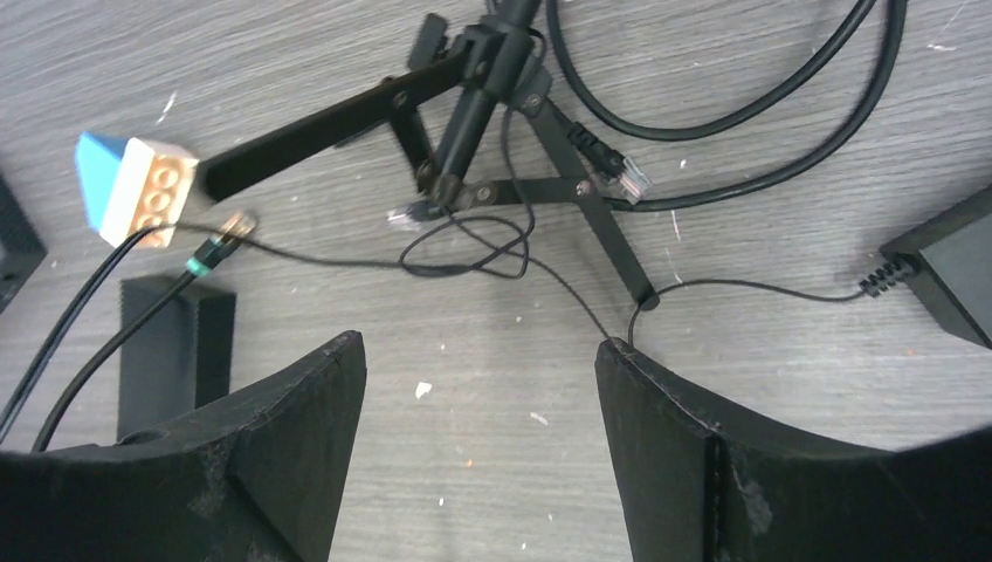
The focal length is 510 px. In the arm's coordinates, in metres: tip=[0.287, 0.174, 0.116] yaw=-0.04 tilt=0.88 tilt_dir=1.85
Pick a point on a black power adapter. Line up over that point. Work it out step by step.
Black power adapter: at (945, 248)
Where the gripper would land: (558, 315)
Gap right in the image ≈ 0.137 m
Gap up in the image ≈ 0.030 m
Image right, in the arm's axes = (cos(yaw), sin(yaw)) = (cos(-0.04), sin(-0.04)) = (0.999, -0.040)
Image up, in the arm's axes = (-sin(yaw), cos(yaw)) = (0.040, 0.999)
Move = gap right × image right + gap up × image up = 0.137 × (0.999, -0.040) + 0.030 × (0.040, 0.999) = (0.138, 0.024) m
New position = tip + move = (0.287, 0.174) + (0.138, 0.024) = (0.425, 0.198) m
Length of the move = √(0.138² + 0.024²) = 0.140 m
Lined up to begin with (within 0.02 m)? 0.140 ≥ 0.02, so no
